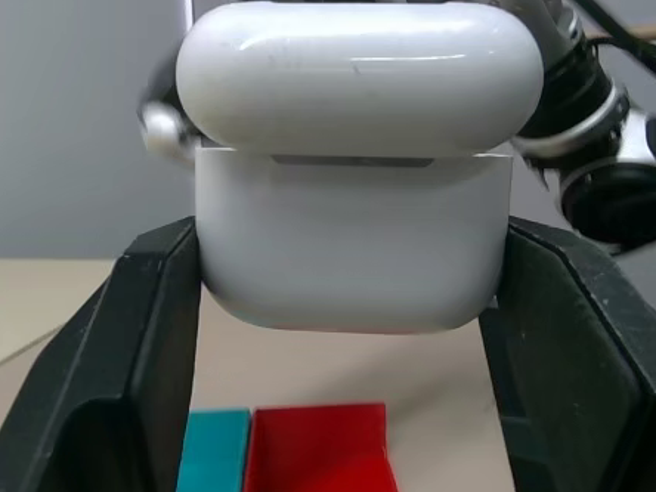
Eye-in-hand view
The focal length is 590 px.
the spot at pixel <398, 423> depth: 36 cm
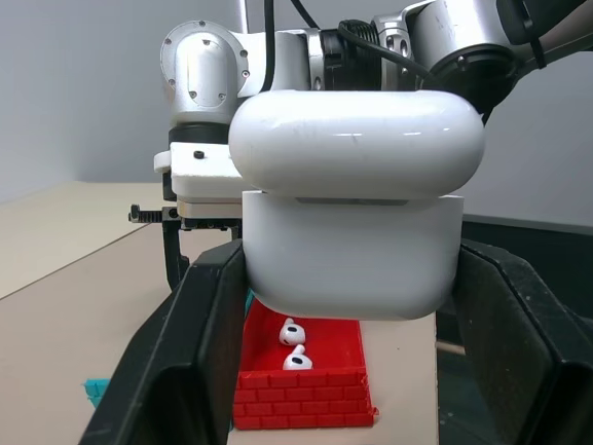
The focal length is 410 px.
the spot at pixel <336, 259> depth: 9 cm
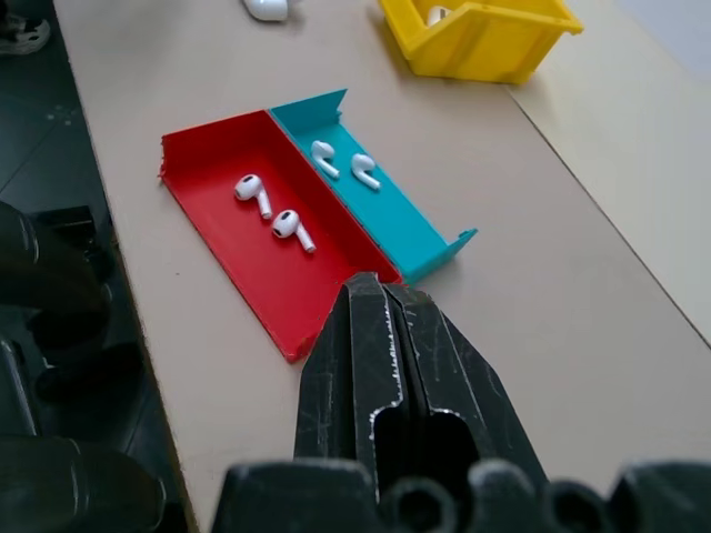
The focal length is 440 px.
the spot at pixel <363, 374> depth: 6 cm
